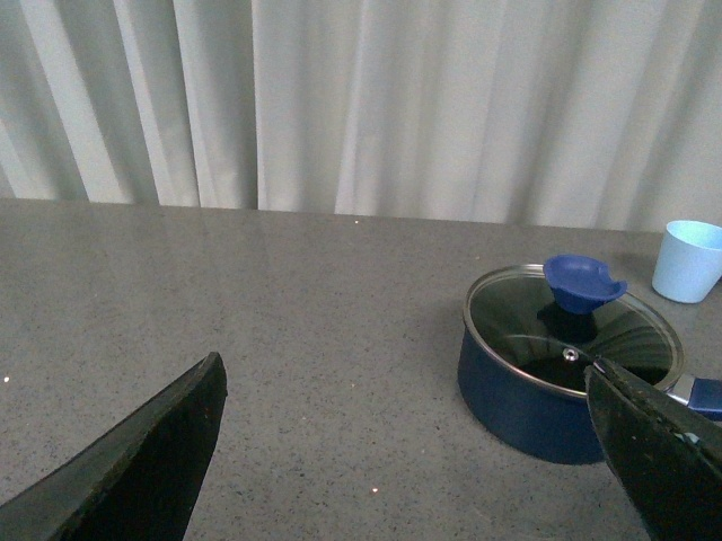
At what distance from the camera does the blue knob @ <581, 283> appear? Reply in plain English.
Close to 354 mm.
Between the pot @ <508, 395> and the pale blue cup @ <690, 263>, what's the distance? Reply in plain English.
Around 345 mm, point to point.
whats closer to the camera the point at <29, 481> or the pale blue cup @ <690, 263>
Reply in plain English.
The nearer one is the point at <29, 481>.
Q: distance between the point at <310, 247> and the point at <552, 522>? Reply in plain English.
454 mm or so.
